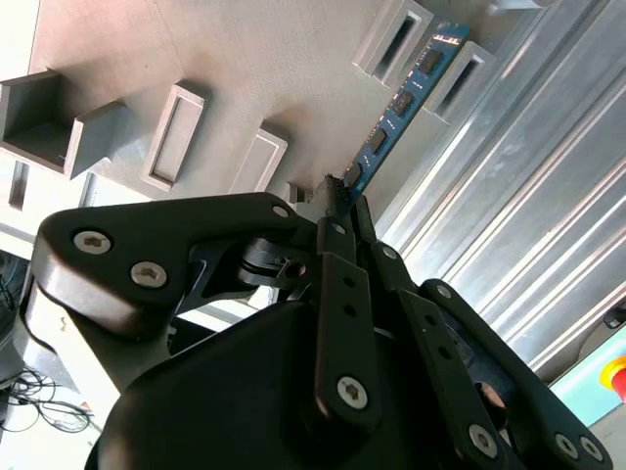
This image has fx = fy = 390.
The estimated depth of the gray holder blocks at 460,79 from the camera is 184 millimetres.
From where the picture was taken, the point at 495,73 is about 206 millimetres away.
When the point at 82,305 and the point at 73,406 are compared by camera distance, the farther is the point at 73,406.
